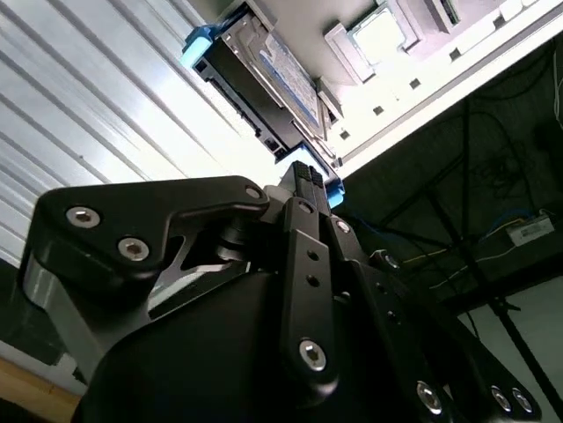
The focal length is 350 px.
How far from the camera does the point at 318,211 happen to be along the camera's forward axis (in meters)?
0.13

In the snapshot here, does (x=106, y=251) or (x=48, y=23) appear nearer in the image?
(x=106, y=251)

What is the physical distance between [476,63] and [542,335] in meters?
1.49

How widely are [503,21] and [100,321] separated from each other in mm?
370

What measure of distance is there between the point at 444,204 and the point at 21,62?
1354 millimetres

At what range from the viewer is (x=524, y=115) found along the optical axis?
1.17 m

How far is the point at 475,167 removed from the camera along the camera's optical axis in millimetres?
1280

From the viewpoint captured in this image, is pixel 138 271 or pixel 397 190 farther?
pixel 397 190

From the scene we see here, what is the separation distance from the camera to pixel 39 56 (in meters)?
0.32

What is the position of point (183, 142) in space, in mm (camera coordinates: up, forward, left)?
(71, 368, 103)

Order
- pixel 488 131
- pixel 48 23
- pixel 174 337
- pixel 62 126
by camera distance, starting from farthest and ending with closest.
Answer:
pixel 488 131, pixel 62 126, pixel 48 23, pixel 174 337

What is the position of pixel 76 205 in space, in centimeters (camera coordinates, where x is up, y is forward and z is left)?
(0.1, 7.4, 4.4)

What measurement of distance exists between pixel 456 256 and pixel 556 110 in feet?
2.20

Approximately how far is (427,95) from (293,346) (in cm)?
33.1

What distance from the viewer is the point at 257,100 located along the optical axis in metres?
0.18

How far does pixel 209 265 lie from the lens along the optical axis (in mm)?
105

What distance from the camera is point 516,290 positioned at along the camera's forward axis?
5.051 ft

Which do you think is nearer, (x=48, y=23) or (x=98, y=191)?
(x=98, y=191)

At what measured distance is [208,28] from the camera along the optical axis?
16.8 centimetres

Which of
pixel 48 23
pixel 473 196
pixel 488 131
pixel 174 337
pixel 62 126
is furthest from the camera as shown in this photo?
pixel 473 196

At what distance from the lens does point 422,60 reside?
0.30 m

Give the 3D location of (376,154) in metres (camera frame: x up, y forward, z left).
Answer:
(0.058, 0.365, -0.101)

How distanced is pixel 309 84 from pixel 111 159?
0.23 meters
